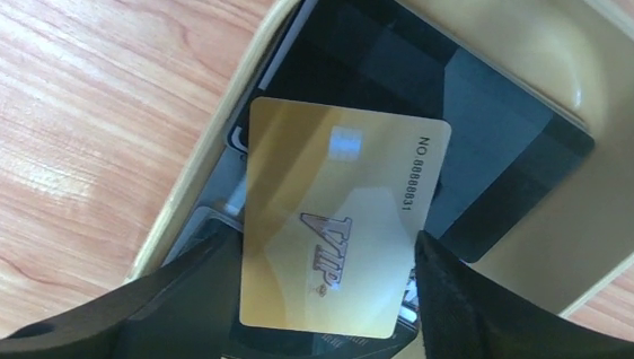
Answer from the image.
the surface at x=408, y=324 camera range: 7 inches
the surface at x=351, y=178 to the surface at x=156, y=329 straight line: 3 inches
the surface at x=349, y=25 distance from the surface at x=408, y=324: 4 inches
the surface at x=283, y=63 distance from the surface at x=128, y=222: 3 inches
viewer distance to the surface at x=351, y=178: 5 inches
